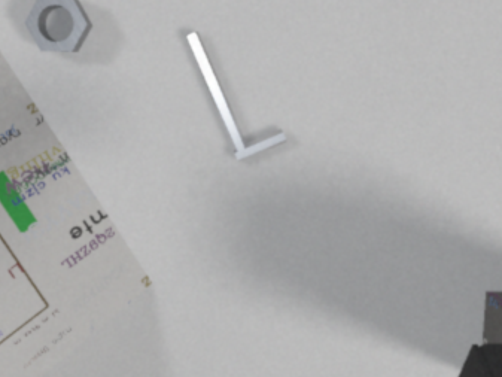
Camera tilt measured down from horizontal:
79°
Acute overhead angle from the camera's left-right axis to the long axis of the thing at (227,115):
67°
